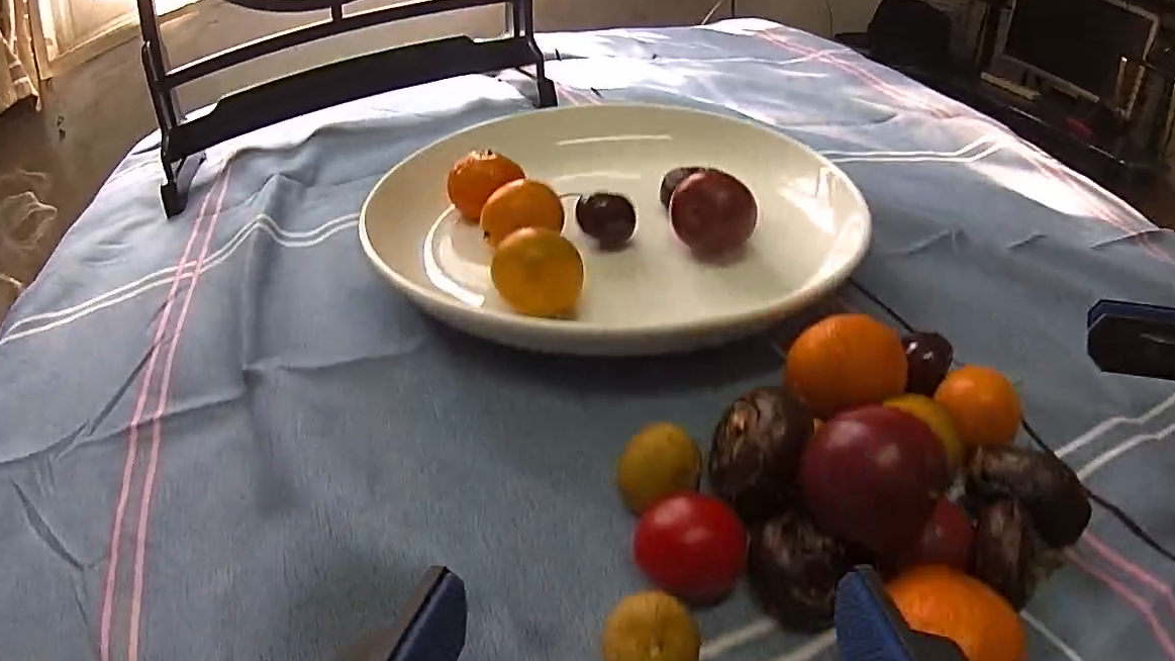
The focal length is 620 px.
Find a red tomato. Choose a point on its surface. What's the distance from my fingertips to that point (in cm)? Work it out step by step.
Where the fingertips would meet: at (648, 581), depth ~ 13.1 cm
Red tomato: at (690, 545), depth ~ 16.3 cm
Forward = object depth - fingertip depth = 16.3 - 13.1 = 3.2 cm
Right of the fingertips ~ 1.1 cm
Down from the fingertips ~ -0.1 cm
Straight-line distance = sqrt(forward**2 + right**2 + down**2) = sqrt(3.2**2 + 1.1**2 + (-0.1)**2) = 3.4 cm
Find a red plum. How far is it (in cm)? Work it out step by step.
Pixel: (713, 213)
Opposite edges: (683, 178), (744, 248)
Size in the image = sqrt((744 - 683)**2 + (248 - 178)**2) = 93 px
True size ~ 4.5 cm
Depth = focal length * true size / size in the image = 620 * 4.5 / 93 = 30.0 cm
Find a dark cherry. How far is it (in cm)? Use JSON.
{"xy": [607, 218], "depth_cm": 28.9}
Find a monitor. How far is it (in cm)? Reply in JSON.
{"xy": [1072, 29], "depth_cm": 106.8}
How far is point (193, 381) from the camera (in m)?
0.23
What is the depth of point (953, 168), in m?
0.44
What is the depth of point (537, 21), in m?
1.08
